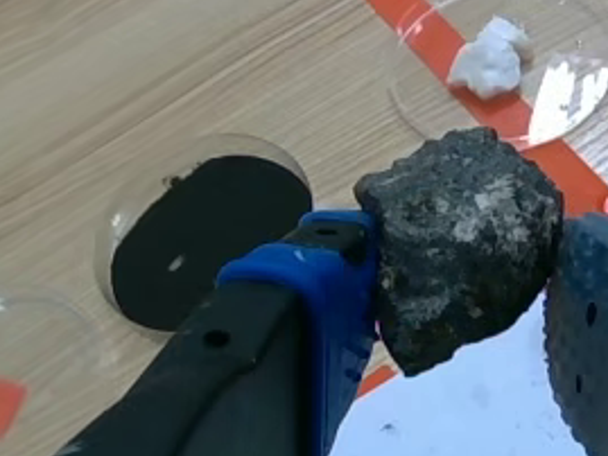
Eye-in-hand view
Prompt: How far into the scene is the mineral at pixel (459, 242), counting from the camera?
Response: 12.6 cm.

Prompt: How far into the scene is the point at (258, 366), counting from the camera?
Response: 9.9 cm.

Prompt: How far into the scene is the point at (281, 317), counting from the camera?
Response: 10.7 cm.

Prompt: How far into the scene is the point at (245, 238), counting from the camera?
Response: 34.8 cm.

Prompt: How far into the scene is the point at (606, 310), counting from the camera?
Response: 11.2 cm.

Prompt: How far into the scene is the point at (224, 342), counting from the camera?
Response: 10.4 cm.

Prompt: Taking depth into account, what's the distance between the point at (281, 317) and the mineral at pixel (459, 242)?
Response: 3.2 cm.

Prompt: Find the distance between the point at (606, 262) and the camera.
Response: 11.1 cm.

